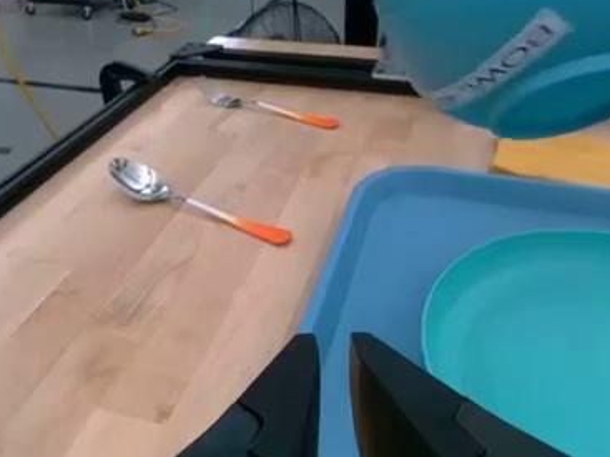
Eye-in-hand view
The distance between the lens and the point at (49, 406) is thirty-two centimetres.
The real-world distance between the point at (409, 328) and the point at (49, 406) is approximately twenty-four centimetres.
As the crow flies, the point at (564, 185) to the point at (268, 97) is thirty-eight centimetres.
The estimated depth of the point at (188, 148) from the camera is sixty centimetres.
